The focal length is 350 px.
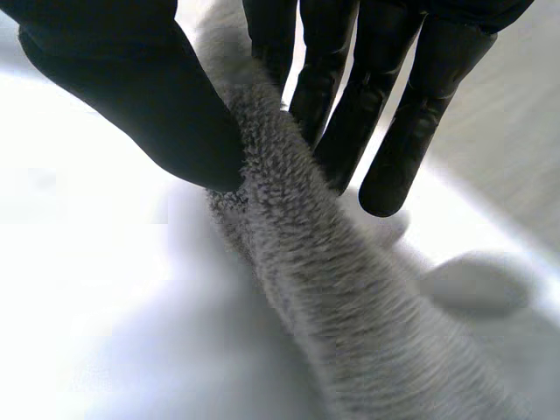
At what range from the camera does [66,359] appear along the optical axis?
17.9 centimetres

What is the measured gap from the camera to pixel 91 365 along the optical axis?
0.179m

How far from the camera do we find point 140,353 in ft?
0.601
